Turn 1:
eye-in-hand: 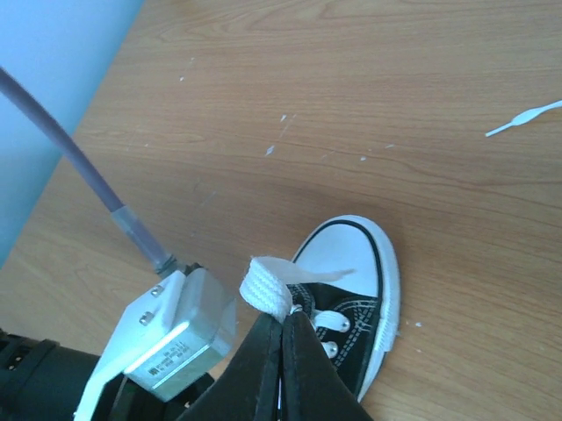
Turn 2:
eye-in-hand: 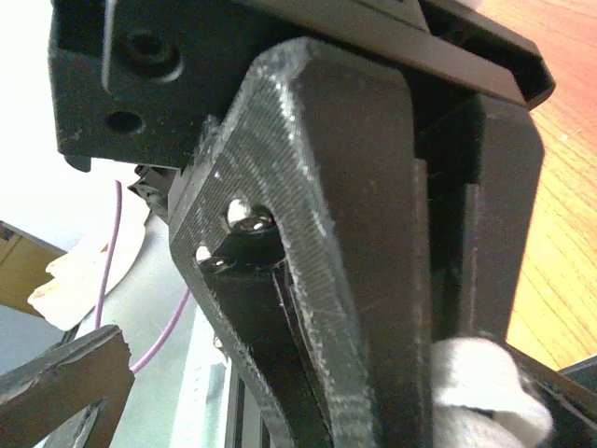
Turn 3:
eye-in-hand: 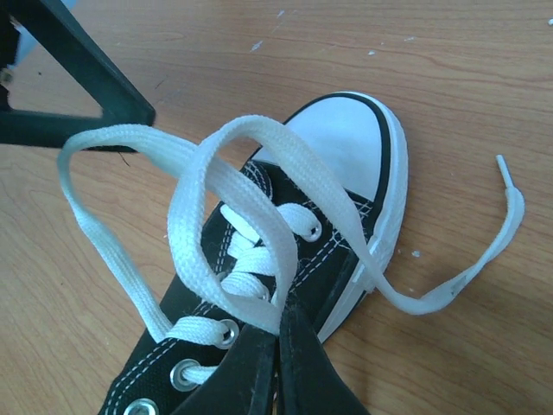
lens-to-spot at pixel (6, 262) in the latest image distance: 27.2 centimetres
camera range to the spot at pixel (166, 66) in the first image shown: 51.8 centimetres
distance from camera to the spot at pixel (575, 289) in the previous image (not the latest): 18.9 centimetres
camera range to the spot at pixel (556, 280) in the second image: 19.7 centimetres
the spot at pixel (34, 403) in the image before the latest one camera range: 6.2 centimetres
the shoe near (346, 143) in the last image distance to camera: 14.6 centimetres
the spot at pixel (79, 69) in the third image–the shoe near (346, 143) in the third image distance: 10.0 centimetres
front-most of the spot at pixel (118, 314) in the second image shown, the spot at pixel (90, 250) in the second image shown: the spot at pixel (118, 314) in the second image shown
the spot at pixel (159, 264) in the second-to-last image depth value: 58.7 centimetres
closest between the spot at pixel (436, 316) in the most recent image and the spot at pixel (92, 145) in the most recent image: the spot at pixel (92, 145) in the most recent image
